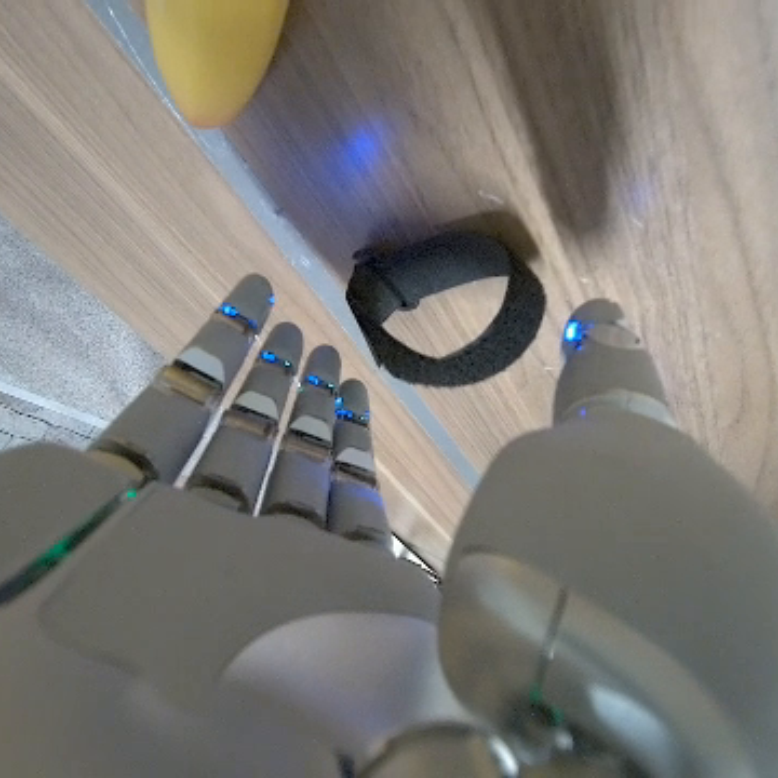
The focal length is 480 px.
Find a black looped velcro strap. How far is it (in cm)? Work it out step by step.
Location: (461, 258)
Opposite edges: (363, 334), (540, 286)
Apparent span = sqrt((540 - 363)^2 + (334 - 286)^2) = 183 px
Actual span: about 6.3 cm
Distance from the camera = focal length * actual span / apparent span = 480 * 6.3 / 183 = 16.5 cm
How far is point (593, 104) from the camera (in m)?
0.121
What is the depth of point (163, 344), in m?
0.415
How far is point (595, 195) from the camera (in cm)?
13.9
